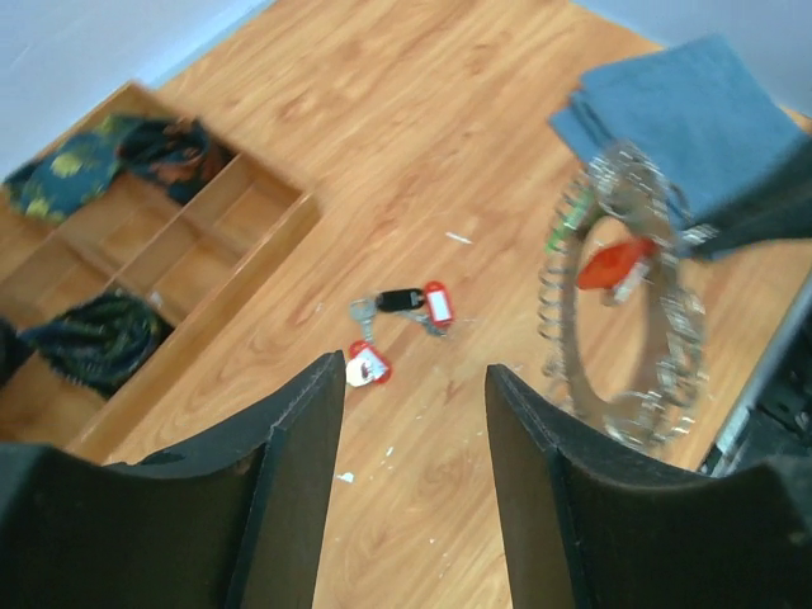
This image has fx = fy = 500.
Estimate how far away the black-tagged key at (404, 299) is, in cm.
47.9
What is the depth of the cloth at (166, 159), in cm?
47.4
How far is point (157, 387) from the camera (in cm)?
43.2
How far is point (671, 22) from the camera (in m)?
0.63
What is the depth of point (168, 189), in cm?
46.6
